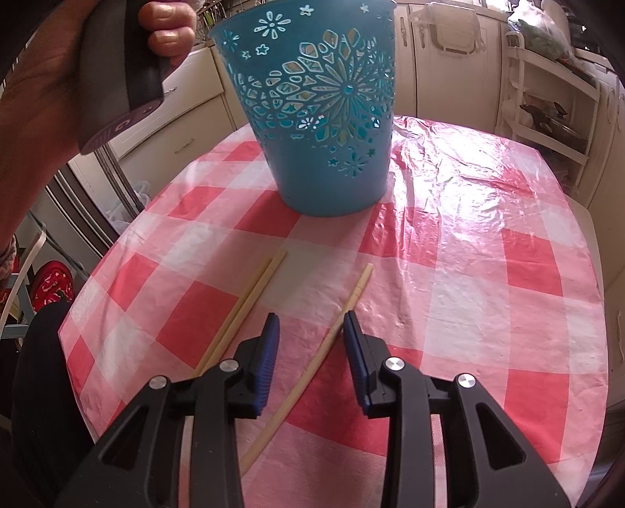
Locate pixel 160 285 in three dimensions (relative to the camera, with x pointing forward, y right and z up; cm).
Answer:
(17.5, -12.9, -2.0)

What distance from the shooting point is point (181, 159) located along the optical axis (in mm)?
1100

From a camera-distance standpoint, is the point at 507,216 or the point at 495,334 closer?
the point at 495,334

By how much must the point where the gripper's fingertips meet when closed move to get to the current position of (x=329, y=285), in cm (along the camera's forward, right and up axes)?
(2.0, 1.0, 2.2)

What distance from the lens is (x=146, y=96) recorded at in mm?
68

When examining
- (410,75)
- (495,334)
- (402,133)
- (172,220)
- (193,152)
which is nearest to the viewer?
(495,334)

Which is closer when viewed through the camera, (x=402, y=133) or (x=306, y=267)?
(x=306, y=267)

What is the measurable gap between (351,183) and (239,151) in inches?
8.78

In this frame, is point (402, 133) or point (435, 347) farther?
point (402, 133)

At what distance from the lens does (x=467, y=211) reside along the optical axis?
0.542ft

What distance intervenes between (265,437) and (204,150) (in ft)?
4.90

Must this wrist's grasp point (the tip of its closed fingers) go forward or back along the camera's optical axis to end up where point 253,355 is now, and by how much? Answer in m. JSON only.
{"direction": "back", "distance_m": 0.042}

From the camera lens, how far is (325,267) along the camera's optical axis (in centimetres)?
15.8

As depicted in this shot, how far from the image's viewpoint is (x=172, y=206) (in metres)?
0.25

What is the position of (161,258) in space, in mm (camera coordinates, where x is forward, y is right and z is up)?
(197, -144, 3)

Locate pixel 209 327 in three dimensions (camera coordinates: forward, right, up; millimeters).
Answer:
(143, -67, -43)

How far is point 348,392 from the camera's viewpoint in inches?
4.15

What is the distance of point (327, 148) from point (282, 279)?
0.09 meters

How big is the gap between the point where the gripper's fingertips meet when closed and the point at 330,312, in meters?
0.01

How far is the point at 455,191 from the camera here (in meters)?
0.18

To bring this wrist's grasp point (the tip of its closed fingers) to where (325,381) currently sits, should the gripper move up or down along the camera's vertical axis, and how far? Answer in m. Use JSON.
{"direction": "down", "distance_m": 0.024}

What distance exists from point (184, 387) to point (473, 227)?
20.3cm

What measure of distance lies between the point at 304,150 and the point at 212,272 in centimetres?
11.1

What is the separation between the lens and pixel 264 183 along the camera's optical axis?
241mm

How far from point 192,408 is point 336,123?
155 millimetres

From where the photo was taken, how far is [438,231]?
0.521 feet

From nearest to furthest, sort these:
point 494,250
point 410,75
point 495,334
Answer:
1. point 495,334
2. point 494,250
3. point 410,75
